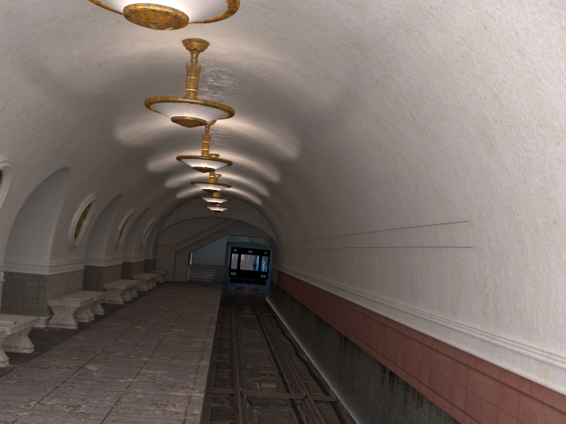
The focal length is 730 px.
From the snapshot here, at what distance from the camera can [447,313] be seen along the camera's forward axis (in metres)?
7.45

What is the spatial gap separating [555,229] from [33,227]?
10.6 meters

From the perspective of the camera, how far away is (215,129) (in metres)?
14.1

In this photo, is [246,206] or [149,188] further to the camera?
[246,206]

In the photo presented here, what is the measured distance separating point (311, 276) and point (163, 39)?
39.8 ft

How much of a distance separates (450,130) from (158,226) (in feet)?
84.7

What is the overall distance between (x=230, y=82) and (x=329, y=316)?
725cm

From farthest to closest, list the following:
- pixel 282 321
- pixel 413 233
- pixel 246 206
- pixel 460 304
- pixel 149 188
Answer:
pixel 246 206
pixel 282 321
pixel 149 188
pixel 413 233
pixel 460 304

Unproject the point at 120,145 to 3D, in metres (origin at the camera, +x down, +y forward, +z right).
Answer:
(-1.22, 13.41, -2.99)

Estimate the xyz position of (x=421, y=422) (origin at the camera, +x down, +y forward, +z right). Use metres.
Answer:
(2.46, 8.38, 1.62)

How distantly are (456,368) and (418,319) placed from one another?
1.52 meters

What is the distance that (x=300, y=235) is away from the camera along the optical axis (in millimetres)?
21499

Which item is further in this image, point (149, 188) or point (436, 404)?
point (149, 188)

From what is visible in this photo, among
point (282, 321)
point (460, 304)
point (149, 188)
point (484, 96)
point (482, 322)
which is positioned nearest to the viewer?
point (484, 96)

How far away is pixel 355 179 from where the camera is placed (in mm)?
10571

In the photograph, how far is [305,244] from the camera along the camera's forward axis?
2058cm

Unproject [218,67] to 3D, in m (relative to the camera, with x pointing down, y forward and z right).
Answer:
(-1.81, 9.23, -0.81)

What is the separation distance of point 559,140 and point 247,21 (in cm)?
368

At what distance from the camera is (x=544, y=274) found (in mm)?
5144

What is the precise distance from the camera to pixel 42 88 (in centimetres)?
830

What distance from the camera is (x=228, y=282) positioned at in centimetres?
3489

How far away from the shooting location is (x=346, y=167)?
10.6 metres

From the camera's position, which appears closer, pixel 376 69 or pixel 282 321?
pixel 376 69
